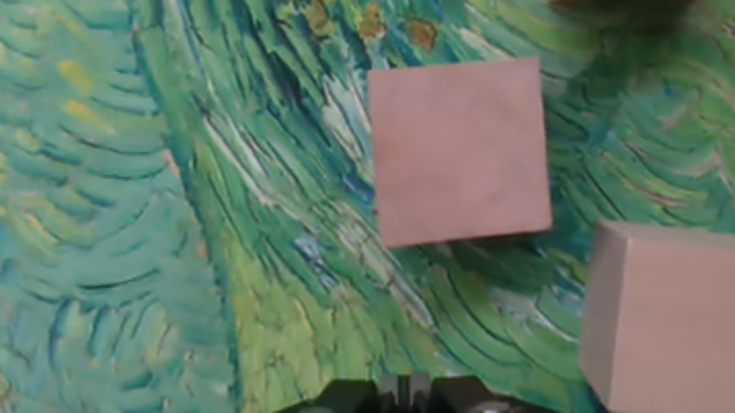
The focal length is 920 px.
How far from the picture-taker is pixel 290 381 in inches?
14.79

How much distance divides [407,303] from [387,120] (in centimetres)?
9.5

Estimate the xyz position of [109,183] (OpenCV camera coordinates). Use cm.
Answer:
(-10.1, -0.9, 37.1)

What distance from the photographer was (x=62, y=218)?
37.3 centimetres

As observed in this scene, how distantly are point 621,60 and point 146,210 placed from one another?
0.641ft

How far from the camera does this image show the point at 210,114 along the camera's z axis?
36.6 cm

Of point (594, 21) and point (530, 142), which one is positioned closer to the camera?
point (530, 142)

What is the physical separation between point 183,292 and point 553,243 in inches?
5.79

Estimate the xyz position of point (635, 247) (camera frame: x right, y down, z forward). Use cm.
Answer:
(8.9, 1.4, 30.6)

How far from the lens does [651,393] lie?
1.016 ft

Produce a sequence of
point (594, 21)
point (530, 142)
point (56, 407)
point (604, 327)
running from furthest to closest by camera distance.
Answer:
point (56, 407) > point (594, 21) > point (604, 327) > point (530, 142)

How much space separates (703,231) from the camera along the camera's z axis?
1.184ft

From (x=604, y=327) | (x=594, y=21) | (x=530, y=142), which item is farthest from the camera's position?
(x=594, y=21)

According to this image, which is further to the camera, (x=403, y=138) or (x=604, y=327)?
(x=604, y=327)

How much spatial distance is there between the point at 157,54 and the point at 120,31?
0.055 ft

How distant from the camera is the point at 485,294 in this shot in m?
0.369

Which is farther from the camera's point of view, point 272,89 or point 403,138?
point 272,89

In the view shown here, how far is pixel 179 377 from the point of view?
37.8 centimetres

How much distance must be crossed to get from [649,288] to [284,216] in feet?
0.468

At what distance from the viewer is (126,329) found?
37.7cm

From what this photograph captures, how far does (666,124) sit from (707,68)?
2.7 centimetres

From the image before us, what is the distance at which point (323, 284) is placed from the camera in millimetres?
371

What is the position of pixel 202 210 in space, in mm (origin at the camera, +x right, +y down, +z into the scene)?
(-65, 1, 370)
